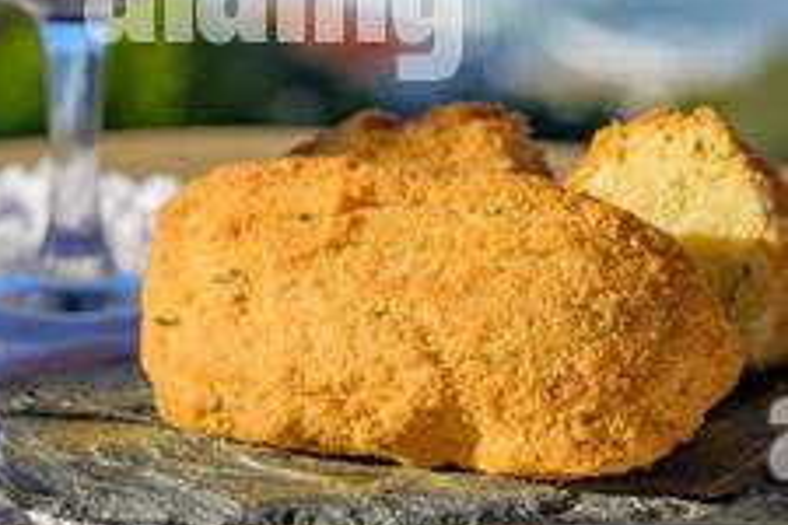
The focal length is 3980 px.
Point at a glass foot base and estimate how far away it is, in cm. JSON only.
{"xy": [29, 316], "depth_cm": 70.1}
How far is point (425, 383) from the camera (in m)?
0.578
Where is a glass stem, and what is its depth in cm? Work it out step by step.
Pixel: (75, 159)
Edge pixels: (71, 22), (71, 302)
Apparent size = 302 - 22 = 280 px
True size ~ 5.1 cm
Depth = focal length * true size / apparent size = 3980 * 5.1 / 280 = 72.5 cm
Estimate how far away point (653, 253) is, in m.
0.585
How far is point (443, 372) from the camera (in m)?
0.579
